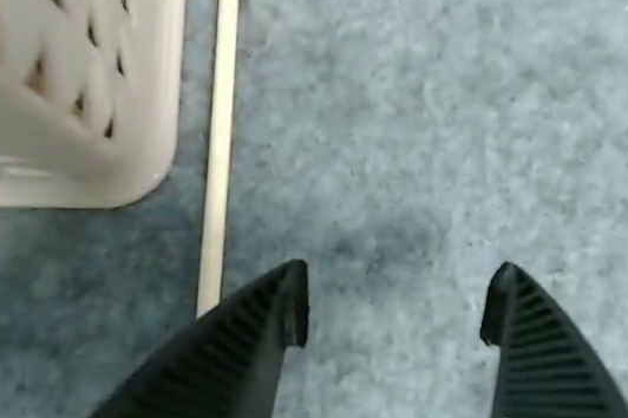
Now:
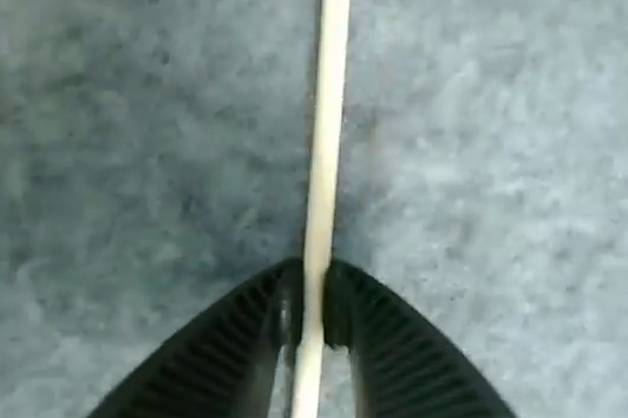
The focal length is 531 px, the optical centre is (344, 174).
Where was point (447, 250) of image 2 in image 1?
[317, 72]
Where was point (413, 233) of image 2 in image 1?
[289, 64]
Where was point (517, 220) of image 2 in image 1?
[363, 43]
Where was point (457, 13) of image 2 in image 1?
out of view
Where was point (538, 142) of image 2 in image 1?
out of view
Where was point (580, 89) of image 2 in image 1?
out of view
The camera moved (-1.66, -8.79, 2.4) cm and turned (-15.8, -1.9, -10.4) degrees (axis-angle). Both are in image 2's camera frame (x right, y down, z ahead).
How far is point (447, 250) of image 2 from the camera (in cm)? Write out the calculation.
Same point in image 1: (317, 72)
Lens distortion: small
With the camera's turn undone = (317, 72) rotated by (15.8, 1.9, 10.4) degrees = (368, -94)
Disparity in y = -94 − 250 = -344 px
Pixels from centre = -94 − 174 = -268 px
Depth = (focal length × move down − pixels from centre × move ahead) / disparity = (531 × (-8.79) − (-268) × 2.4) / (-344) = (-4667.49 − (-643.2)) / (-344) = -4024.29 / (-344) = 11.7 cm
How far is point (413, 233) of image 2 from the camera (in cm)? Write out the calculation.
Same point in image 1: (289, 64)
Lens distortion: small
With the camera's turn undone = (289, 64) rotated by (15.8, 1.9, 10.4) degrees = (339, -109)
Disparity in y = -109 − 233 = -342 px
Pixels from centre = -109 − 174 = -283 px
Depth = (focal length × move down − pixels from centre × move ahead) / disparity = (531 × (-8.79) − (-283) × 2.4) / (-342) = (-4667.49 − (-679.2)) / (-342) = -3988.29 / (-342) = 11.7 cm
